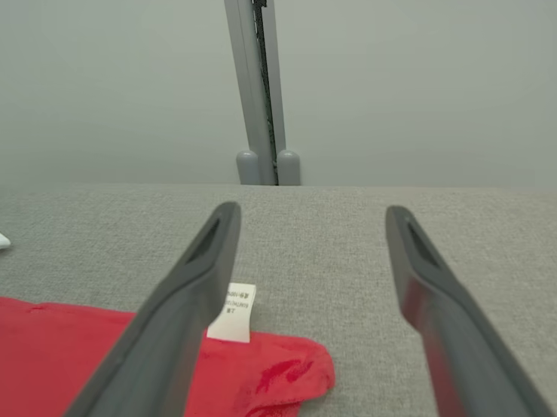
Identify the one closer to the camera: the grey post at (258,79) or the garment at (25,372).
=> Going with the garment.
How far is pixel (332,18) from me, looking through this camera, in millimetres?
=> The depth is 475 mm.
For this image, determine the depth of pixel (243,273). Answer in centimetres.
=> Estimated at 25.7 cm.
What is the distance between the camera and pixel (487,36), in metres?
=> 0.451 m.
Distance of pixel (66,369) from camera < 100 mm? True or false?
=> False.
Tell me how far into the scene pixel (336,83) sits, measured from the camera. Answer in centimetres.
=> I'd say 53.0 cm.
